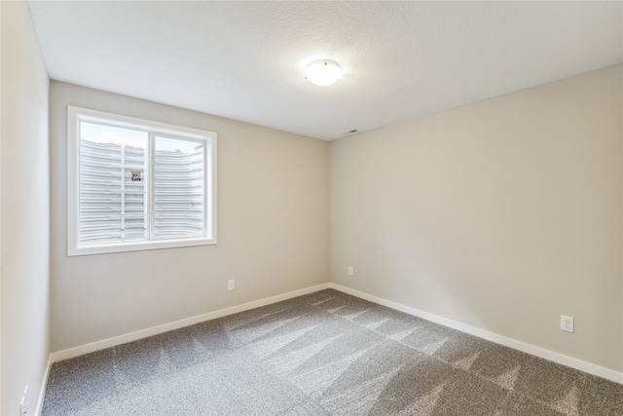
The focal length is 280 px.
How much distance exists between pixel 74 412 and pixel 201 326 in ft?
4.26

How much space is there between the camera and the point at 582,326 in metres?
2.26

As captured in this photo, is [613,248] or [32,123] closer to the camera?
[32,123]

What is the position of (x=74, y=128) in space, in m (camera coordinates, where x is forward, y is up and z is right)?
(2.47, 0.71, -2.11)

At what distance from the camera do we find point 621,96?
6.84 ft

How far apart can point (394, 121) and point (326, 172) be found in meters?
1.39

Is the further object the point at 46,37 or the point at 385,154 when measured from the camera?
the point at 385,154

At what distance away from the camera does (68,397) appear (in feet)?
6.39

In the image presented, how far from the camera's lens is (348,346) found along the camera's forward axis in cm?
268

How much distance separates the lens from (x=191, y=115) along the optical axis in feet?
10.3

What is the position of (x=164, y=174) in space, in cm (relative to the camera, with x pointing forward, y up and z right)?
(311, 37, -164)

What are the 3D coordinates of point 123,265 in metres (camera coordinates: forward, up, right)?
(2.71, -0.56, -1.84)

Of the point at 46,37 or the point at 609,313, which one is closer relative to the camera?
the point at 46,37

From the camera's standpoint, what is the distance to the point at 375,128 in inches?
149

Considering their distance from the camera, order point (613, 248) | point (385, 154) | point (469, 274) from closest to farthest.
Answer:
1. point (613, 248)
2. point (469, 274)
3. point (385, 154)

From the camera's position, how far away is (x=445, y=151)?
10.2ft

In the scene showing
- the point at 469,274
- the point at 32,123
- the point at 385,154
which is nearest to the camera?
the point at 32,123

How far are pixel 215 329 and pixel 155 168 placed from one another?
1.87 meters

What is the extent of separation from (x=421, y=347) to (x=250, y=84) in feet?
9.54

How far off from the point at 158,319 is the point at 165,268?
0.52 meters

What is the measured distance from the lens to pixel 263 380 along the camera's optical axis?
215 centimetres

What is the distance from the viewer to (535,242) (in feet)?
8.21

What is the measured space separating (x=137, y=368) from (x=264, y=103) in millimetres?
2674
